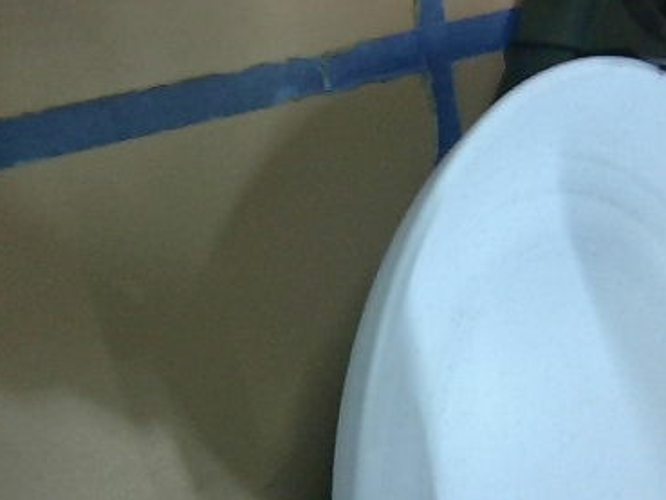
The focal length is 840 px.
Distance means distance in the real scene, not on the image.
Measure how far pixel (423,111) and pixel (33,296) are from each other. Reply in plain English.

Around 10.4 cm.

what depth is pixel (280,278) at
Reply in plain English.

Approximately 20.1 cm.

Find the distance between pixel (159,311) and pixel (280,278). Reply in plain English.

Around 3.0 cm, point to point.

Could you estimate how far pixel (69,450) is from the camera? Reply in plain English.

That's 18.2 cm.

